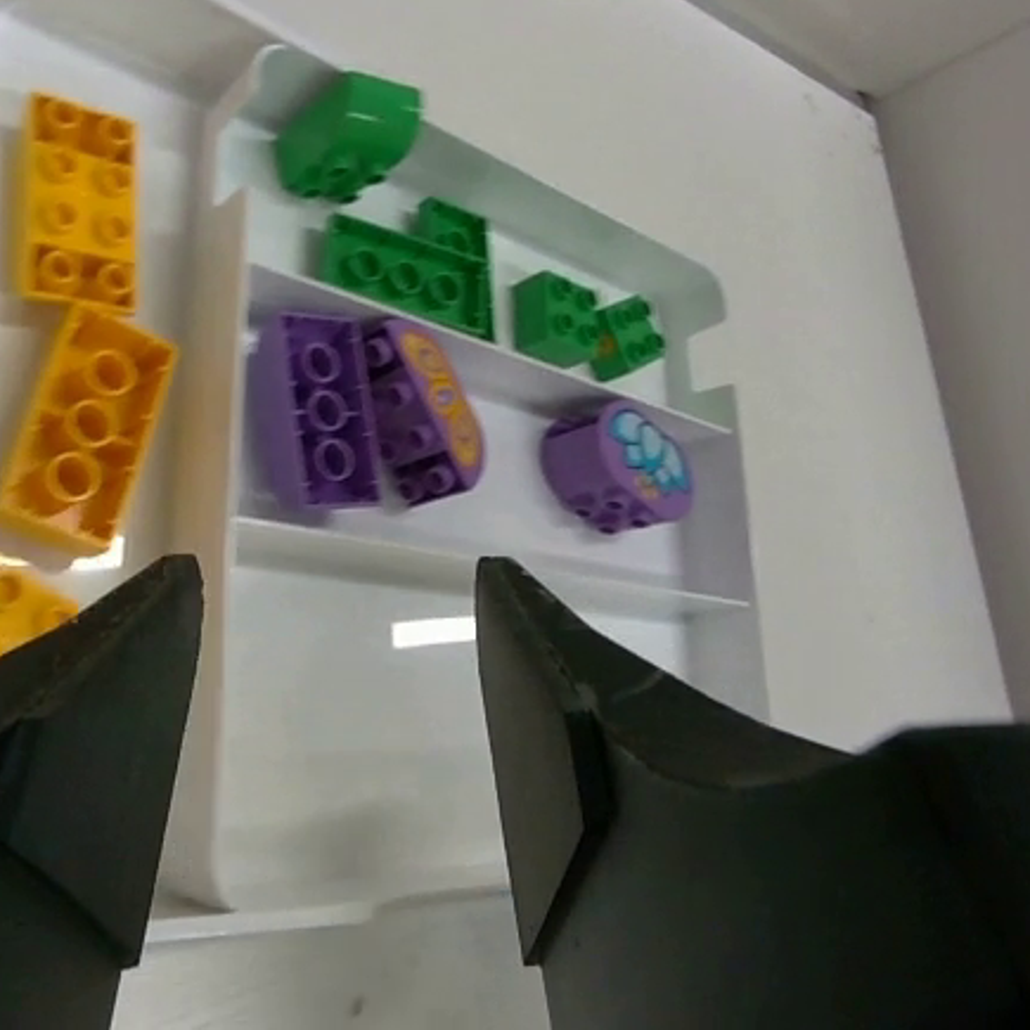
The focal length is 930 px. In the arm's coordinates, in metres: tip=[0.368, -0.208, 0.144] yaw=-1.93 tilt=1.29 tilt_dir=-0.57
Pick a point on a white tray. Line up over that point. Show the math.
White tray: at (337, 794)
Going straight down, the gripper lands at: (69, 666)
Offset right in the picture ≈ 0.090 m
Offset up in the picture ≈ -0.034 m
Picture right, in the arm's axes = (cos(yaw), sin(yaw)) = (cos(-1.93), sin(-1.93)) = (-0.352, -0.936)
Picture up, in the arm's axes = (-sin(yaw), cos(yaw)) = (0.936, -0.352)
Move = offset right · picture right + offset up · picture up = 0.090 · (-0.352, -0.936) + (-0.034) · (0.936, -0.352) = (-0.064, -0.072) m
New position = tip + move = (0.368, -0.208) + (-0.064, -0.072) = (0.304, -0.280) m
Distance to move = √((-0.064)² + (-0.072)²) = 0.096 m
Lined up to begin with (within 0.02 m)? 0.096 ≥ 0.02, so no
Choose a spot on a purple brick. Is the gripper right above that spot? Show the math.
Purple brick: at (316, 427)
Going straight down, the gripper lands at: (69, 666)
Offset right in the picture ≈ 0.061 m
Offset up in the picture ≈ 0.076 m
Picture right, in the arm's axes = (cos(yaw), sin(yaw)) = (cos(-1.93), sin(-1.93)) = (-0.352, -0.936)
Picture up, in the arm's axes = (-sin(yaw), cos(yaw)) = (0.936, -0.352)
Move = offset right · picture right + offset up · picture up = 0.061 · (-0.352, -0.936) + 0.076 · (0.936, -0.352) = (0.050, -0.084) m
New position = tip + move = (0.368, -0.208) + (0.050, -0.084) = (0.418, -0.292) m
Distance to move = √(0.050² + (-0.084)²) = 0.098 m
Lined up (within 0.02 m)? 0.098 ≥ 0.02, so no
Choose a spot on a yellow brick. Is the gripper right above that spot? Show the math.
Yellow brick: at (5, 604)
Going straight down, the gripper lands at: (69, 666)
Offset right in the picture ≈ -0.024 m
Offset up in the picture ≈ 0.010 m
Picture right, in the arm's axes = (cos(yaw), sin(yaw)) = (cos(-1.93), sin(-1.93)) = (-0.352, -0.936)
Picture up, in the arm's axes = (-sin(yaw), cos(yaw)) = (0.936, -0.352)
Move = offset right · picture right + offset up · picture up = -0.024 · (-0.352, -0.936) + 0.010 · (0.936, -0.352) = (0.018, 0.019) m
New position = tip + move = (0.368, -0.208) + (0.018, 0.019) = (0.386, -0.189) m
Distance to move = √(0.018² + 0.019²) = 0.026 m
Lined up (within 0.02 m)? 0.026 ≥ 0.02, so no
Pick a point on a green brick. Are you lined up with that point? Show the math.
Green brick: at (557, 330)
Going straight down, the gripper lands at: (69, 666)
Offset right in the picture ≈ 0.177 m
Offset up in the picture ≈ 0.146 m
Picture right, in the arm's axes = (cos(yaw), sin(yaw)) = (cos(-1.93), sin(-1.93)) = (-0.352, -0.936)
Picture up, in the arm's axes = (-sin(yaw), cos(yaw)) = (0.936, -0.352)
Move = offset right · picture right + offset up · picture up = 0.177 · (-0.352, -0.936) + 0.146 · (0.936, -0.352) = (0.074, -0.217) m
New position = tip + move = (0.368, -0.208) + (0.074, -0.217) = (0.442, -0.425) m
Distance to move = √(0.074² + (-0.217)²) = 0.229 m
Lined up (within 0.02 m)? 0.229 ≥ 0.02, so no
